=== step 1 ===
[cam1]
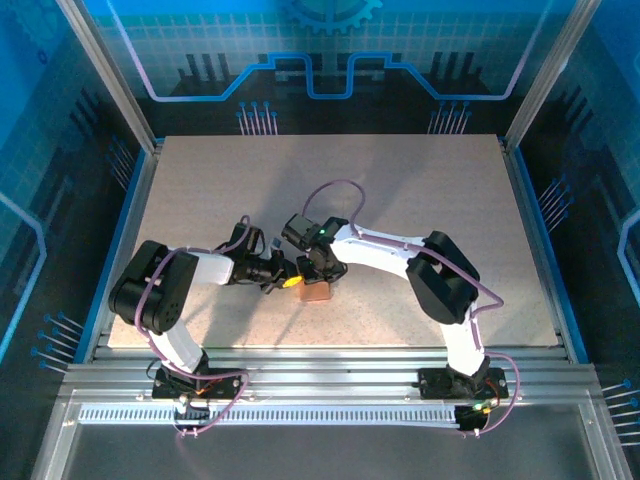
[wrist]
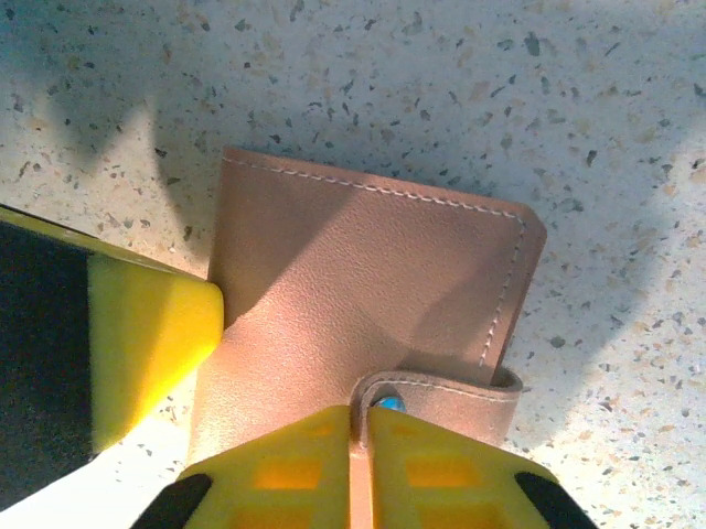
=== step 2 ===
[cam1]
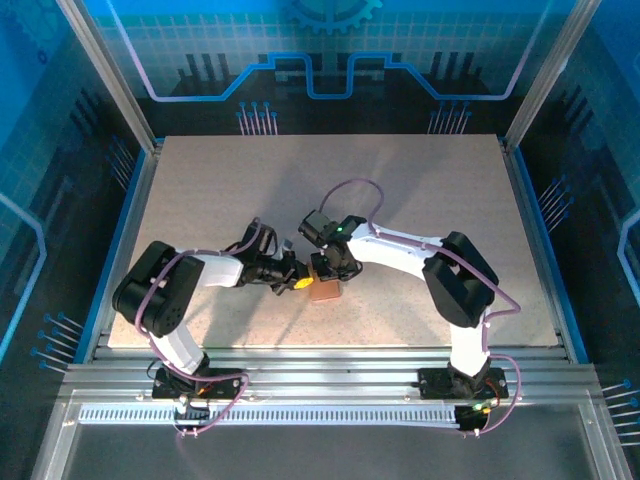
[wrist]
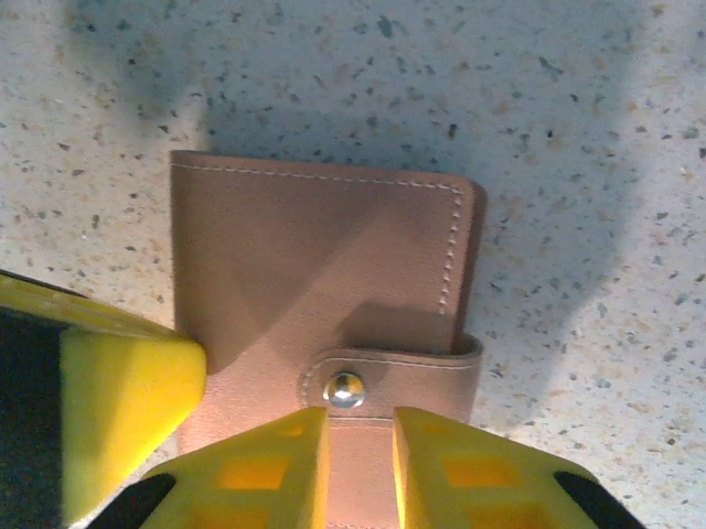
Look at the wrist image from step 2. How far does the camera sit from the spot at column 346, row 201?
The spot at column 346, row 201 sits about 9.7 cm away.
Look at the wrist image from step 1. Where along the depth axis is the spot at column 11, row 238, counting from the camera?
About 6.0 cm.
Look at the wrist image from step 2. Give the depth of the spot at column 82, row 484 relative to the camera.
I'd estimate 7.3 cm.
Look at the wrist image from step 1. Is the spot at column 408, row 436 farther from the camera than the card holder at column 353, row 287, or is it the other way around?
The card holder at column 353, row 287 sits farther back.
